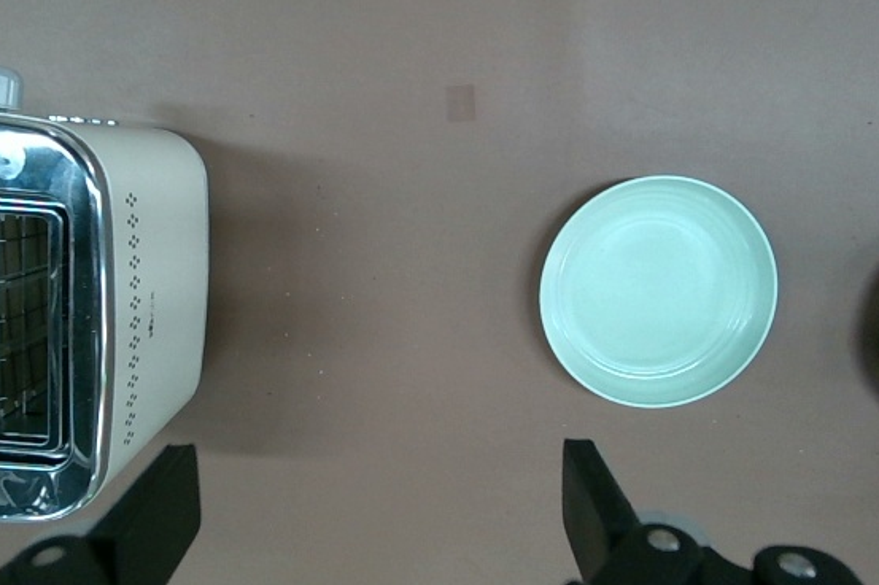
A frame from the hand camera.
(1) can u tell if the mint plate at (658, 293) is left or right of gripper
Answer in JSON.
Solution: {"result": "right"}
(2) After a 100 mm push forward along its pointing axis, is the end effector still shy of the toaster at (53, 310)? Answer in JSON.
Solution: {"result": true}
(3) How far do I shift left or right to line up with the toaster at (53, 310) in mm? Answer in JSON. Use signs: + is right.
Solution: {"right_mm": -205}
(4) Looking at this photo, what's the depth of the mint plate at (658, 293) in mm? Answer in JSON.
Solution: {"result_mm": 530}
